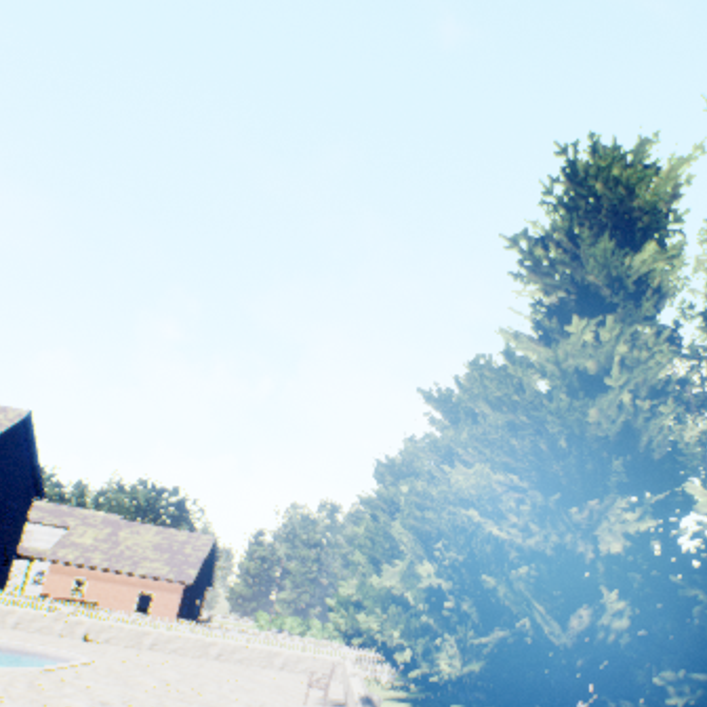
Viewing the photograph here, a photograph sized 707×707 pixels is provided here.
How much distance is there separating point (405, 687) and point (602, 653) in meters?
19.2

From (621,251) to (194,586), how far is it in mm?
52546

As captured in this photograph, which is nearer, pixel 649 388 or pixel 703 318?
pixel 649 388

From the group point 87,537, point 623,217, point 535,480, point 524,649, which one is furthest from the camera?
point 87,537

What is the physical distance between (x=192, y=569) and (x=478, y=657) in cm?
4802

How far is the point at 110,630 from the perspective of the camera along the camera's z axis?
25.9m

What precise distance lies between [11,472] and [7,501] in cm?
183

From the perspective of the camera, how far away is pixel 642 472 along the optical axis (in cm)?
1227

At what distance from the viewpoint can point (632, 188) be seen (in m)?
14.2

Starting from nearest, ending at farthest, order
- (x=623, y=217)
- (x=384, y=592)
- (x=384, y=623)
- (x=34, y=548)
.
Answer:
(x=623, y=217)
(x=384, y=623)
(x=384, y=592)
(x=34, y=548)

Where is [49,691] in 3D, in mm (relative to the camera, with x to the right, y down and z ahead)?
(-5984, 6784, 13394)

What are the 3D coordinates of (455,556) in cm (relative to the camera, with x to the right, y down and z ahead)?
(204, 402, 1265)

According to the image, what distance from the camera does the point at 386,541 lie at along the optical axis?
3247 centimetres

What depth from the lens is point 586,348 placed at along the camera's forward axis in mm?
12817

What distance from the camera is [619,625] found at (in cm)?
949

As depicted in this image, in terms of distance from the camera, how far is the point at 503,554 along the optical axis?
38.7 feet

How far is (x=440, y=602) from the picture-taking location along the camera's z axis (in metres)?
12.2

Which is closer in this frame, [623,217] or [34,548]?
[623,217]

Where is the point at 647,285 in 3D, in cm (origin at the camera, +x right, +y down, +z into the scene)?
(616, -138, 1372)

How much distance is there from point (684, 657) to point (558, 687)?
5.81 metres

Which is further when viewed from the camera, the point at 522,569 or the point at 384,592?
the point at 384,592

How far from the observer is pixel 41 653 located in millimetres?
21011

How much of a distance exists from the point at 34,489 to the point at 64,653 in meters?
27.9
